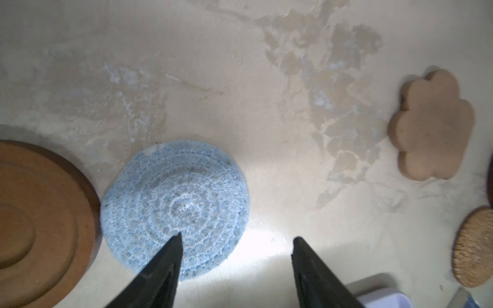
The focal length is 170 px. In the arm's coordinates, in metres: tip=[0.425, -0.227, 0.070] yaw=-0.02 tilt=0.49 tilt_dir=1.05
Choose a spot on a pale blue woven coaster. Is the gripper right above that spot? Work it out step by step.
Pale blue woven coaster: pixel (173, 208)
Going straight down, the gripper lands at: (220, 213)
Gap right in the image ≈ -0.036 m
Gap up in the image ≈ 0.007 m
Image right, in the arm's axes = (cos(yaw), sin(yaw)) = (cos(-0.02), sin(-0.02)) = (1.000, -0.020)
Image up, in the arm's axes = (-sin(yaw), cos(yaw)) = (0.020, 1.000)
Move = gap right × image right + gap up × image up = -0.036 × (1.000, -0.020) + 0.007 × (0.020, 1.000) = (-0.036, 0.008) m
New position = tip + move = (0.425, -0.227) + (-0.036, 0.008) = (0.389, -0.219) m
Distance to move = √((-0.036)² + 0.008²) = 0.037 m
Lined up (within 0.02 m)? 0.037 ≥ 0.02, so no
